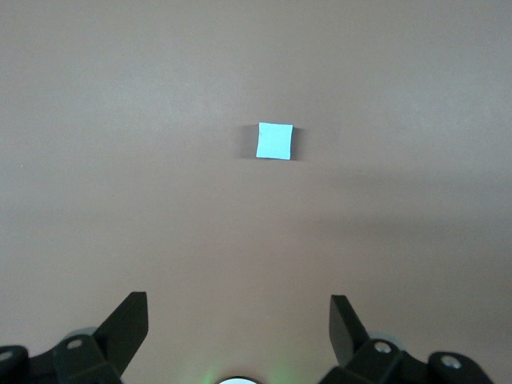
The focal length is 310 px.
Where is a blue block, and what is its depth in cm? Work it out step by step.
Location: (274, 140)
Edge pixels: (258, 139), (291, 142)
Size in the image = sqrt((291 - 258)**2 + (142 - 139)**2) = 33 px
True size ~ 5.7 cm
Depth = focal length * true size / size in the image = 310 * 5.7 / 33 = 53.5 cm
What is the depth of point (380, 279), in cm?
62.8
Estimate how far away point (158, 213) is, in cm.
63.1
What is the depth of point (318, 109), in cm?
58.1
